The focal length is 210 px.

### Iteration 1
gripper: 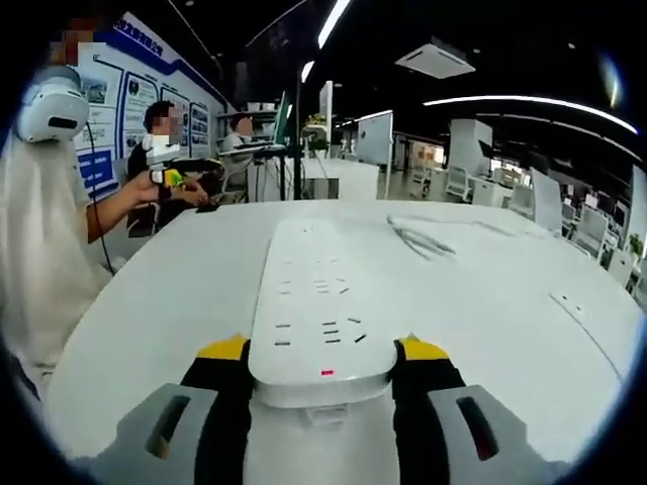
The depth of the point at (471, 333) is 13.8 centimeters.
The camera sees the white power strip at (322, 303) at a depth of 11.8 centimeters.

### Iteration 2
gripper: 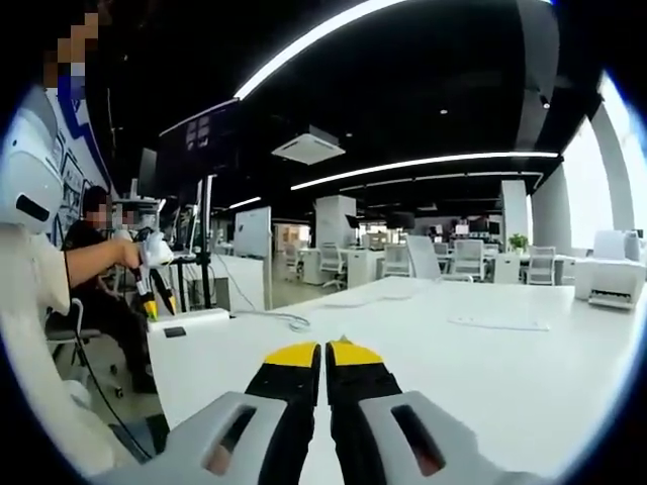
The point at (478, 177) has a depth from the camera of 409.2 centimeters.
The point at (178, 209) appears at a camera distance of 119.5 centimeters.
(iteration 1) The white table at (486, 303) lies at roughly 17.1 centimeters from the camera.
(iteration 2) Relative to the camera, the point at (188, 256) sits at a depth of 78.3 centimeters.
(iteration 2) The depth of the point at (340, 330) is 46.1 centimeters.
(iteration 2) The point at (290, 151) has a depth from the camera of 331.1 centimeters.
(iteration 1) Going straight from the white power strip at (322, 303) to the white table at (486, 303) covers 18.4 centimeters.
